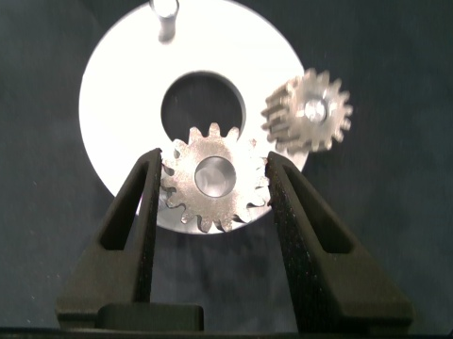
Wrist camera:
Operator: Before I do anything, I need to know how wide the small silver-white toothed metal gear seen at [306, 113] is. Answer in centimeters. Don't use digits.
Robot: five centimetres
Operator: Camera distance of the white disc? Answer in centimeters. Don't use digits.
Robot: eighteen centimetres
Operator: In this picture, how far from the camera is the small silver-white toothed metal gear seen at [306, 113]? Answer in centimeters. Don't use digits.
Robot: fifteen centimetres
